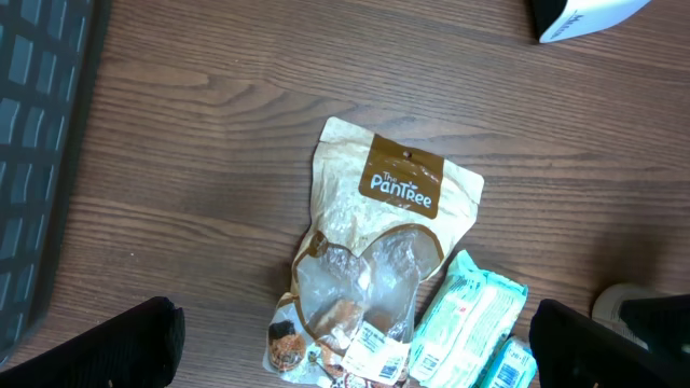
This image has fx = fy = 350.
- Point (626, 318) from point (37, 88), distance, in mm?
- 456mm
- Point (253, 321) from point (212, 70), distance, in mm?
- 225mm
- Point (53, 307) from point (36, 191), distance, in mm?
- 123mm
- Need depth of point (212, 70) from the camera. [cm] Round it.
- 30cm
